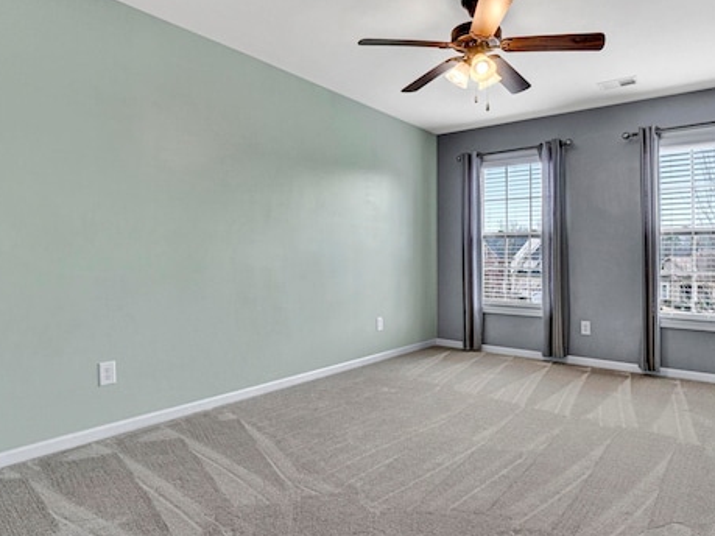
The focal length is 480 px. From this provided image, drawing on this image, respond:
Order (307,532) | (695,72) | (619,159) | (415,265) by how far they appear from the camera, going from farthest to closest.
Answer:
(415,265)
(619,159)
(695,72)
(307,532)

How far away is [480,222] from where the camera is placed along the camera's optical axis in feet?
17.2

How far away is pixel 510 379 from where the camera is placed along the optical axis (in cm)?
406

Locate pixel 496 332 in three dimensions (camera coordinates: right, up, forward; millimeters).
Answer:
(1535, -710, 5163)

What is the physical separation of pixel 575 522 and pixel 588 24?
280 centimetres

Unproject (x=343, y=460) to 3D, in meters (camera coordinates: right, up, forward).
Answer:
(-0.06, -1.00, 2.55)

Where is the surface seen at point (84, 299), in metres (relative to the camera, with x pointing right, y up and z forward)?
(-1.51, -0.17, 2.83)

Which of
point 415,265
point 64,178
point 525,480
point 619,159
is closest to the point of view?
point 525,480

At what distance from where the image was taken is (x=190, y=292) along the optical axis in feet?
10.9

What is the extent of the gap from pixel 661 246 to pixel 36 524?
467 cm

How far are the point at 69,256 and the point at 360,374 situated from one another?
245 cm

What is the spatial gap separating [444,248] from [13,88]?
414cm

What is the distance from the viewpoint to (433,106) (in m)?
4.60

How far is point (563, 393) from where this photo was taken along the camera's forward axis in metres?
3.63

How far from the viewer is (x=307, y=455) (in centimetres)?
262

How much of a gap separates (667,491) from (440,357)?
2.92 meters

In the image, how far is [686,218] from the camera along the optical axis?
399 centimetres

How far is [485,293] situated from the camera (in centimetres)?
525

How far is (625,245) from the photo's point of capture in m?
4.25

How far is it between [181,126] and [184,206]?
521 mm

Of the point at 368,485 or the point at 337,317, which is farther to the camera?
the point at 337,317

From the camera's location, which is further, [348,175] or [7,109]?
[348,175]

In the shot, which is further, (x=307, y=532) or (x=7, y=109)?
(x=7, y=109)
